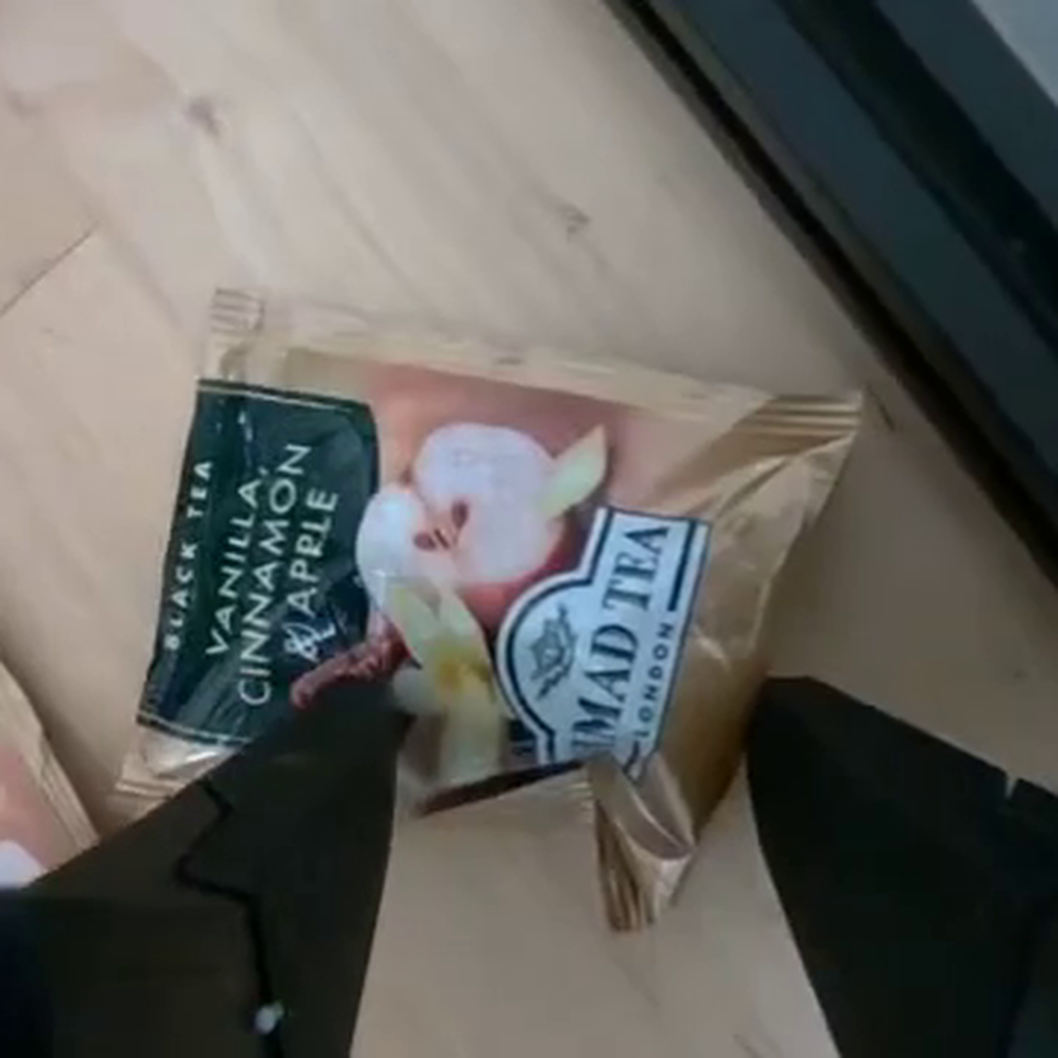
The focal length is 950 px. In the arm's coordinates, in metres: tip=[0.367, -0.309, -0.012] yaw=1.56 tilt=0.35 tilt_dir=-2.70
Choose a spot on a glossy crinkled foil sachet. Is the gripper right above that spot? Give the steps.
Glossy crinkled foil sachet: pixel (477, 601)
Spot straight below the gripper: (573, 694)
Gap right in the picture ≈ -0.009 m
Gap up in the picture ≈ 0.013 m
Picture right, in the arm's axes = (cos(yaw), sin(yaw)) = (cos(1.56), sin(1.56)) = (0.011, 1.000)
Picture up, in the arm's axes = (-sin(yaw), cos(yaw)) = (-1.000, 0.011)
Move = gap right · picture right + gap up · picture up = -0.009 · (0.011, 1.000) + 0.013 · (-1.000, 0.011) = (-0.013, -0.009) m
New position = tip + move = (0.367, -0.309) + (-0.013, -0.009) = (0.354, -0.318) m
Distance to move = √((-0.013)² + (-0.009)²) = 0.016 m
Lined up (within 0.02 m)? 0.016 < 0.02, so yes
